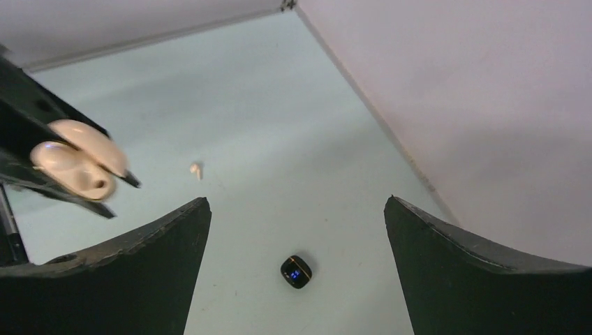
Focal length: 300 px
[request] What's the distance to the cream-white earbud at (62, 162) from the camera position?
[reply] ~19.4 centimeters
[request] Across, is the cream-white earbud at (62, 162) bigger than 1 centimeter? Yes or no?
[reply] Yes
